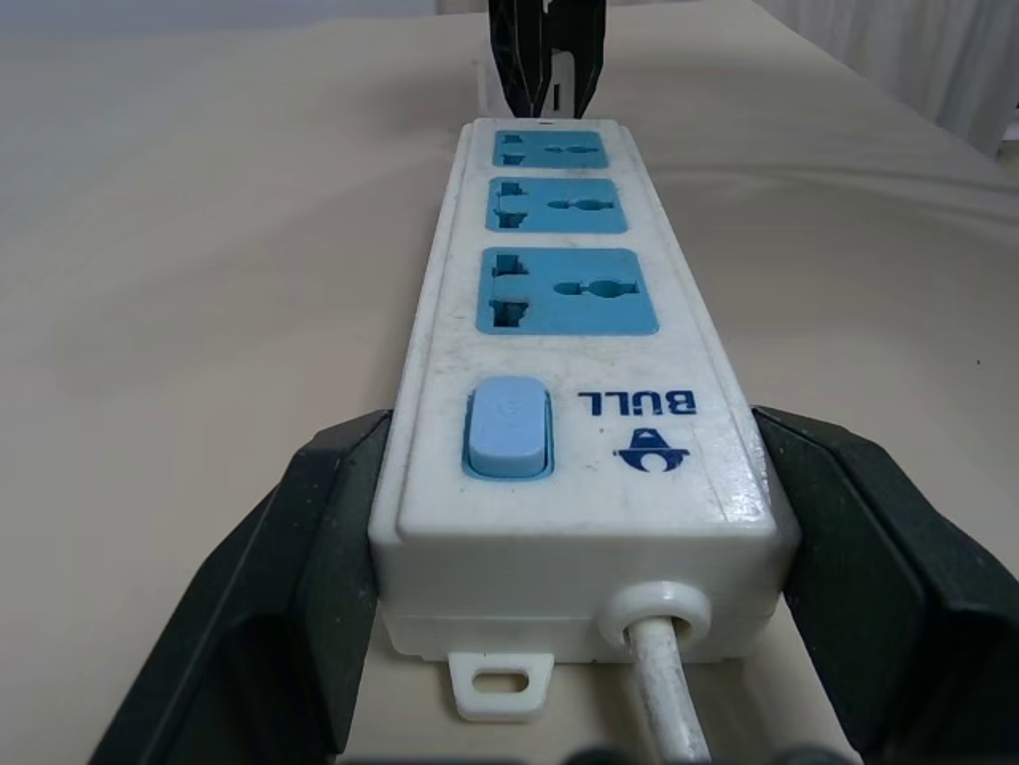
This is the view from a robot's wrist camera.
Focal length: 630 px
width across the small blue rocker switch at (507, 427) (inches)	0.5
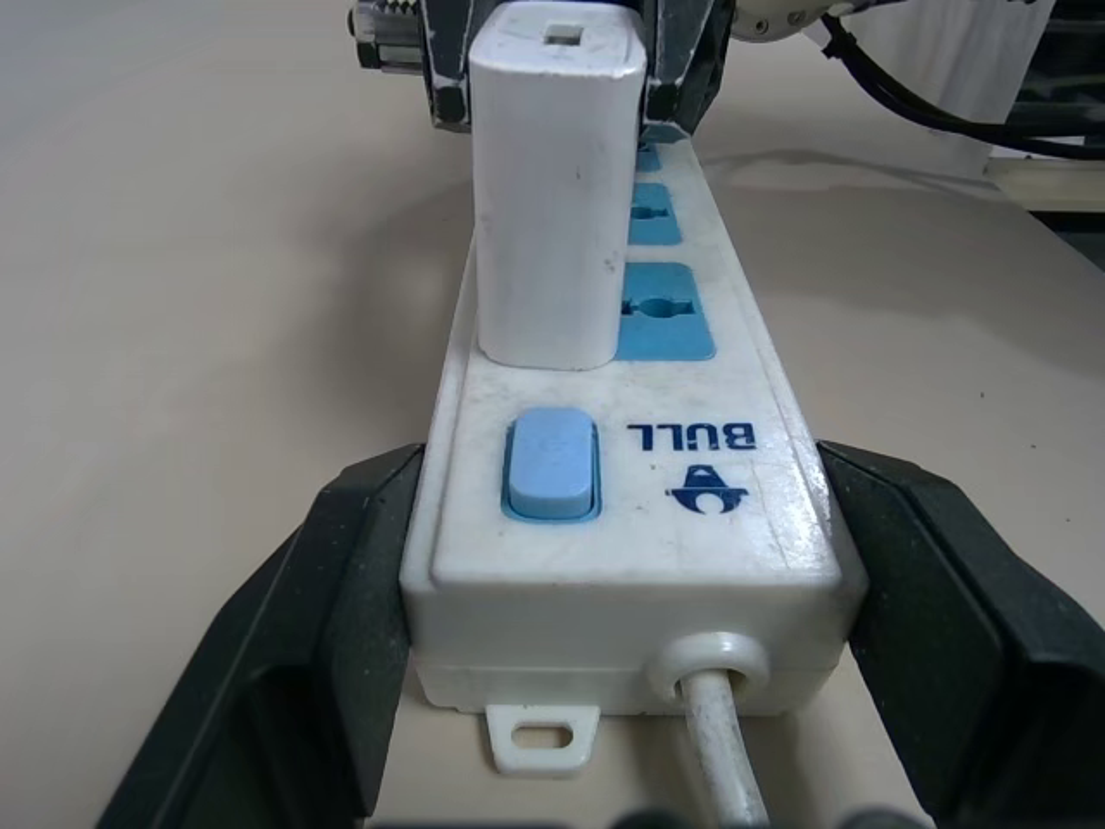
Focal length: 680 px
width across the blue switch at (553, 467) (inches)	0.5
